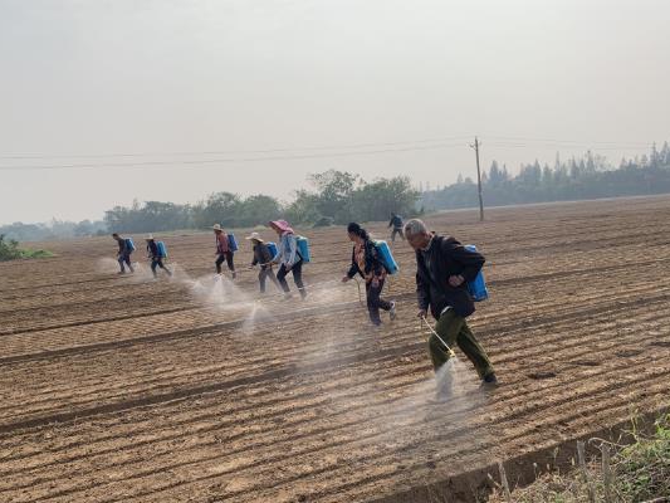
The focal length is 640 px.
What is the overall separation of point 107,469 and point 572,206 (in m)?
76.3

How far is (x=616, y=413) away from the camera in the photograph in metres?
5.64

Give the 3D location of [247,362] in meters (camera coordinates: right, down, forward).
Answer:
(-1.17, 1.48, 8.47)

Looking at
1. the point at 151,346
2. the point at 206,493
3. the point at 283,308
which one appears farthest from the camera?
the point at 283,308

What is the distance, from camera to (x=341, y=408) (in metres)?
6.34

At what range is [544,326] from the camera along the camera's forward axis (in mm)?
9262

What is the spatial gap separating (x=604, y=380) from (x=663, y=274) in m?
7.86

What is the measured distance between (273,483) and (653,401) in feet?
11.5

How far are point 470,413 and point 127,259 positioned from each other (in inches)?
743

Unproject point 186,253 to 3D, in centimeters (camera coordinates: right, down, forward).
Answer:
(-830, 11, 3561)

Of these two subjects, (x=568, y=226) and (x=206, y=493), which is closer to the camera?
(x=206, y=493)

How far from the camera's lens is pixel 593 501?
3762mm

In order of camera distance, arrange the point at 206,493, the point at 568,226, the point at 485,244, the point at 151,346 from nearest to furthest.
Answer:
the point at 206,493 < the point at 151,346 < the point at 485,244 < the point at 568,226

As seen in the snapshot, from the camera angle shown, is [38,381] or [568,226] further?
[568,226]

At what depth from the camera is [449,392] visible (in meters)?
6.44

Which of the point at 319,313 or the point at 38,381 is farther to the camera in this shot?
the point at 319,313

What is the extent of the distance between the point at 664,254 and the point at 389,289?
8156mm

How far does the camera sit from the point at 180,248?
41786mm

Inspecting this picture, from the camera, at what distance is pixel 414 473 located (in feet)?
15.9

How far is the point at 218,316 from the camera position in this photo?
12418 mm

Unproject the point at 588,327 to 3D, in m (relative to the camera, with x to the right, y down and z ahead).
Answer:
(3.55, 1.06, 8.94)

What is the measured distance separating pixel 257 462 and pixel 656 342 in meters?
5.25

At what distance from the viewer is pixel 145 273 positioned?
74.9 ft
